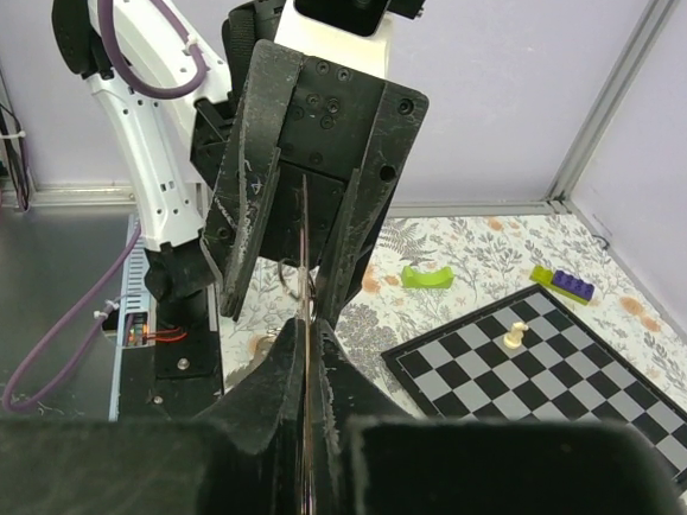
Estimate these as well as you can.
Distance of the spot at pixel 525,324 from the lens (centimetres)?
73.8 cm

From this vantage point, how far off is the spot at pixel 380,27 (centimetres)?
25.0 cm

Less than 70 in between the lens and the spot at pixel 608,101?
Yes

